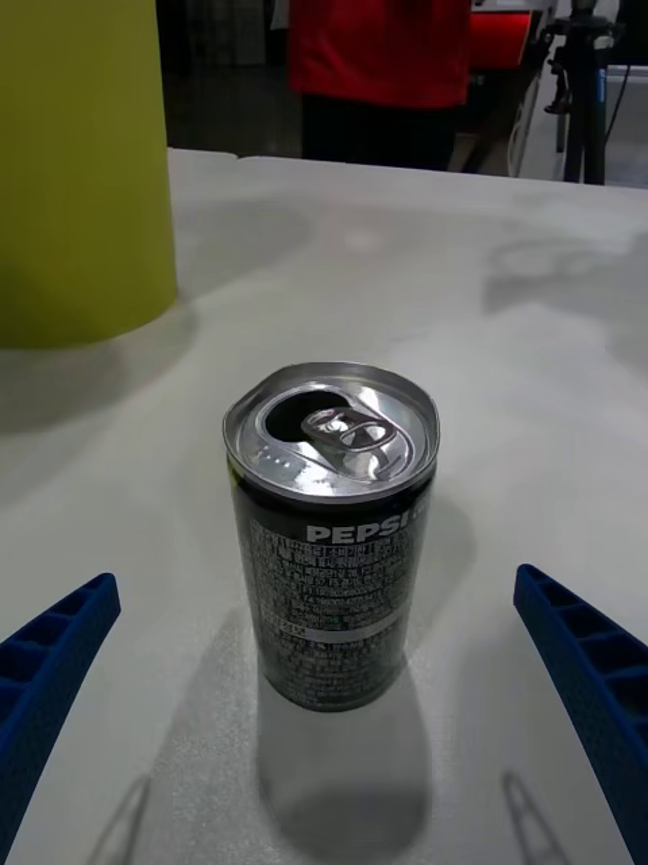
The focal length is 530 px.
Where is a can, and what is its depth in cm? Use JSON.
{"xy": [331, 493], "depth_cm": 11.2}
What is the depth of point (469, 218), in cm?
57.4
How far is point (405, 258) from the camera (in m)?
0.482
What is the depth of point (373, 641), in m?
0.148
